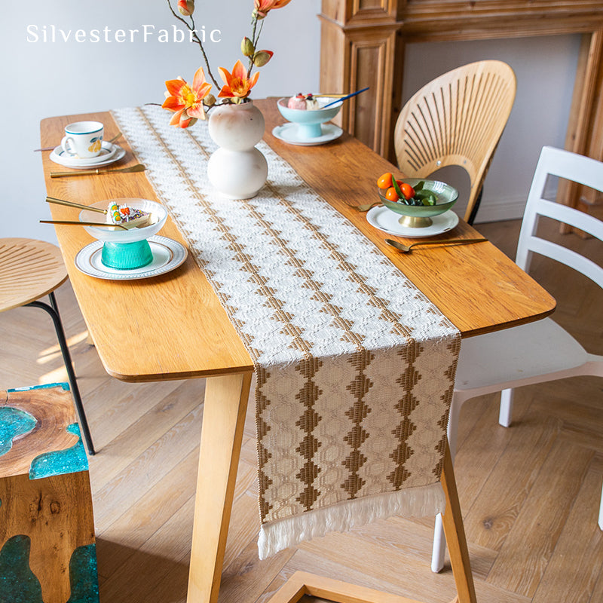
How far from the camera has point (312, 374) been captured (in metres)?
1.01

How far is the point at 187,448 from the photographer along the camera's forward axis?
1.88 m

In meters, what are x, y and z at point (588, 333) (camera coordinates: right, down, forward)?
(1.00, 0.11, 2.40)

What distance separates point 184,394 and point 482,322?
1230 millimetres

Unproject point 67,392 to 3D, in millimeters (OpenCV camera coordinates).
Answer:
(-498, 193, 1459)

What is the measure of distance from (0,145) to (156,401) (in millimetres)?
1180

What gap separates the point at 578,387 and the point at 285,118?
3.99ft

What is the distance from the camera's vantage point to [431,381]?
43.1 inches

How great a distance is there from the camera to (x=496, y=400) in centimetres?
209

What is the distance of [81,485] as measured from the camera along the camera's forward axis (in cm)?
127

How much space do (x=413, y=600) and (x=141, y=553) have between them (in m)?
0.62

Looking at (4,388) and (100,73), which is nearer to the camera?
(4,388)

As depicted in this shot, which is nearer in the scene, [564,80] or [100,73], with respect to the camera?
[100,73]

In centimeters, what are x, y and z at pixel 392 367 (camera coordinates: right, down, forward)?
(14, 10, 105)

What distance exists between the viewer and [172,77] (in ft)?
8.63

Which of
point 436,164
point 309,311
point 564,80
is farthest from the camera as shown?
point 564,80

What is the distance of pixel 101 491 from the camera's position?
174 cm

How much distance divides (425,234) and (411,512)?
0.52 metres

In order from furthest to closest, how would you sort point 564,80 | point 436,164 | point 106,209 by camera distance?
point 564,80
point 436,164
point 106,209

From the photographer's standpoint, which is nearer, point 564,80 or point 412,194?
point 412,194

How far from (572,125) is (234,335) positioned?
100 inches

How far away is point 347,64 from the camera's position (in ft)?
8.18

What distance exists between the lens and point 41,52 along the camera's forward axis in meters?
2.43
